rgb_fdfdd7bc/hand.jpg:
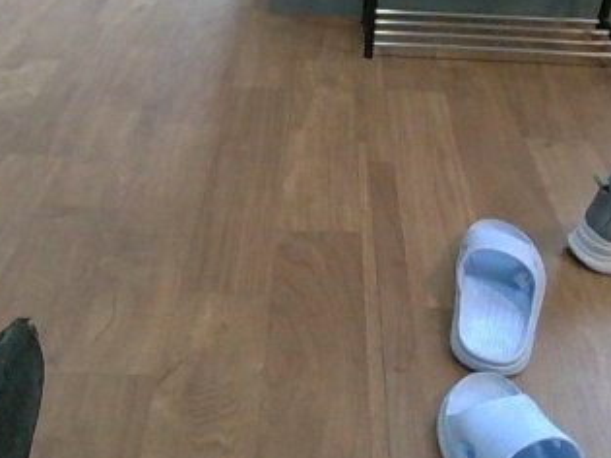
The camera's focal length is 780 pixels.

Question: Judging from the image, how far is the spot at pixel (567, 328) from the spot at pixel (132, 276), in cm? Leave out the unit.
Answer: 49.4

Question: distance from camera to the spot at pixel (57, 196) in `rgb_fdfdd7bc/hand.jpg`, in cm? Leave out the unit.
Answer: 104.6

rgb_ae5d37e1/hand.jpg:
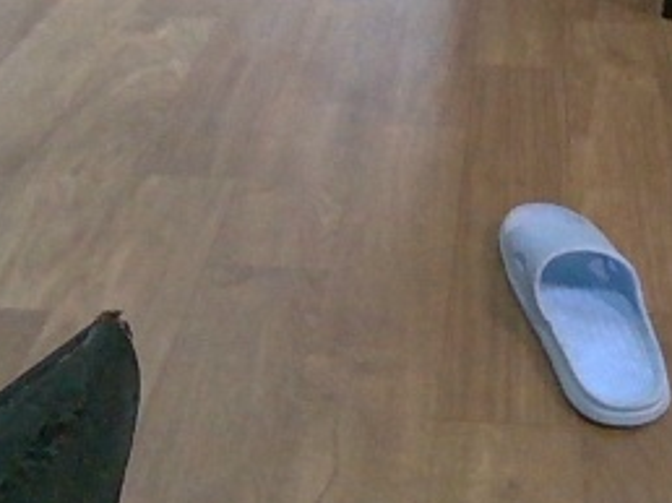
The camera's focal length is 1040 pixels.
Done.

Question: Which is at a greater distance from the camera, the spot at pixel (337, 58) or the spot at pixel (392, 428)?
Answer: spot at pixel (337, 58)

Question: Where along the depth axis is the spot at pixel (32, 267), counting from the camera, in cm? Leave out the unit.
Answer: 92.1

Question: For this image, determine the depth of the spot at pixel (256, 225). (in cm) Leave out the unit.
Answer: 94.8

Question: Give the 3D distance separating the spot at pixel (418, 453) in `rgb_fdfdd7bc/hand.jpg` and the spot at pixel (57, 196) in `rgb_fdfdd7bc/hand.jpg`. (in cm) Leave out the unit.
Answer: 60.4

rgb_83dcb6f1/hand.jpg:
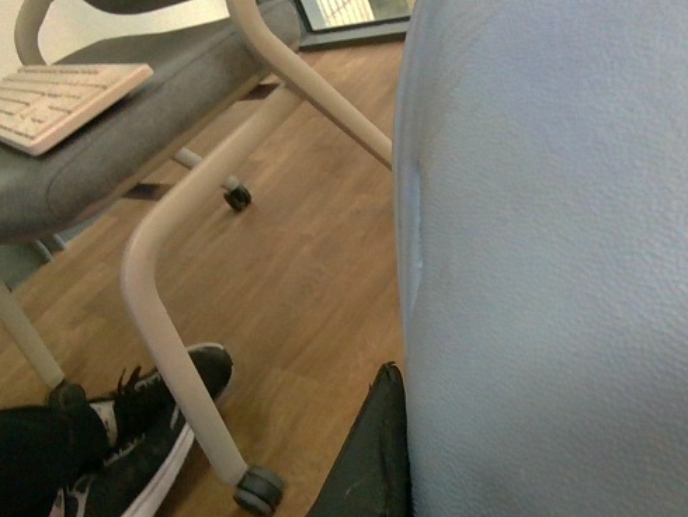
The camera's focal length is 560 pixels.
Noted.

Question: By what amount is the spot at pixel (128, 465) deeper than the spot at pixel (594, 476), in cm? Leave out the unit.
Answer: 59.1

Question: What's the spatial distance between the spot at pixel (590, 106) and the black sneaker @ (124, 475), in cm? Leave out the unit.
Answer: 69.7

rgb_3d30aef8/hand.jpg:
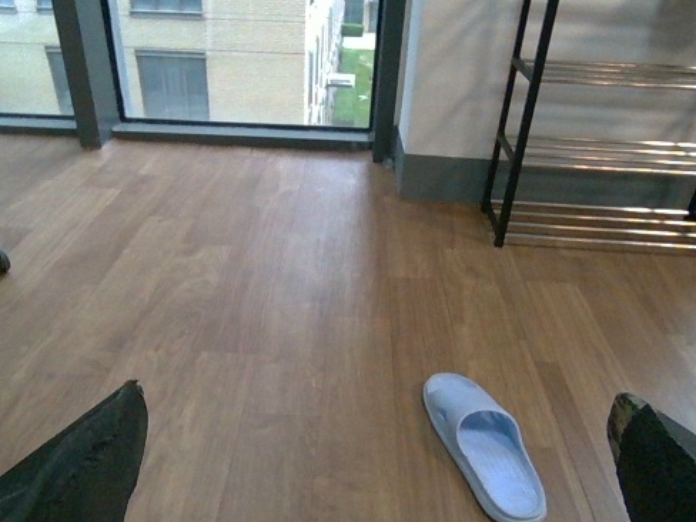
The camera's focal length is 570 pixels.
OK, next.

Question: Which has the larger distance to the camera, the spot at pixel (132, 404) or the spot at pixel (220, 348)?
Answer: spot at pixel (220, 348)

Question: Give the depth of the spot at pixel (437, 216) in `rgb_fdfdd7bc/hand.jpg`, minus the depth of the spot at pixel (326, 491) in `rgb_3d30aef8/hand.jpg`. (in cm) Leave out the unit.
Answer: 35.1

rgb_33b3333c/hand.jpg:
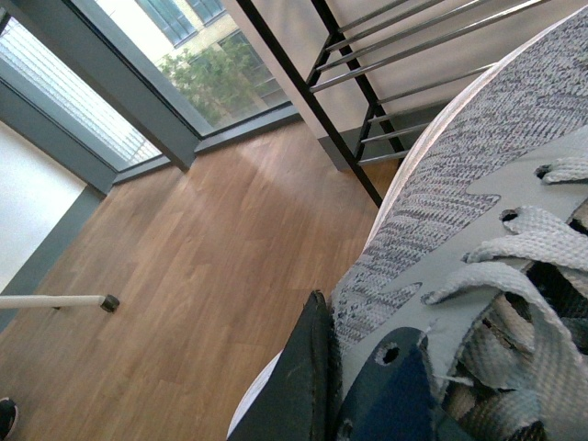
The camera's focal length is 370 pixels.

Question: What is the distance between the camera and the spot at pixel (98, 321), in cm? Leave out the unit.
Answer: 152.6

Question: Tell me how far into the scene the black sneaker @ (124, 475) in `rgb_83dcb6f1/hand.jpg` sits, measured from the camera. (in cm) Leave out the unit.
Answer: 64.3

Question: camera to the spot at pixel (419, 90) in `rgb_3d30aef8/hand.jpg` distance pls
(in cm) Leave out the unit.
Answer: 131.8

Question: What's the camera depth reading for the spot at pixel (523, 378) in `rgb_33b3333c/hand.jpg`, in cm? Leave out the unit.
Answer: 7.8

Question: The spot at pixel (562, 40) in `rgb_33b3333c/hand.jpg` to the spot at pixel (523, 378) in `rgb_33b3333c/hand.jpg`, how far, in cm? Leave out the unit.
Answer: 10.4

